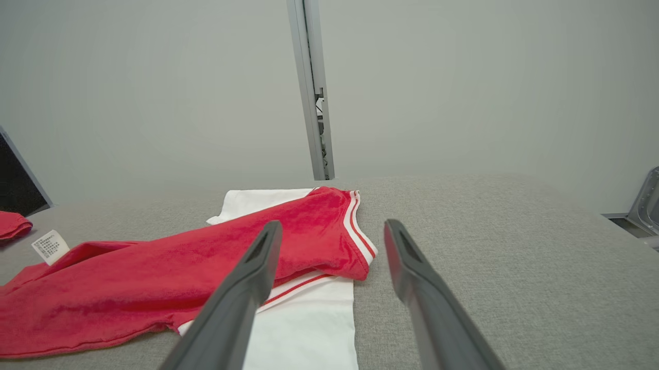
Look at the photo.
Input: Roughly how far is the garment @ 205,266 from pixel 212,206 in the actual scene (centimeters)? Use a full sentence.
Output: The real-world distance between the garment @ 205,266 and pixel 212,206 is approximately 17.5 cm.
Input: I'm wondering how far pixel 415,128 is from pixel 89,299. Use centimeters. Use a full sentence.
Output: Between pixel 89,299 and pixel 415,128, the distance is 58.5 cm.
Input: I'd like to know how much farther the garment @ 205,266 is than pixel 281,356 from where the camera is. Use centimeters. Use a full sentence.
Output: Relative to the camera, the garment @ 205,266 is deeper than pixel 281,356 by 6.4 cm.
Input: What's the depth to pixel 415,128 (centimeters)? Use a full sentence.
Output: Pixel 415,128 lies at roughly 57.3 cm from the camera.
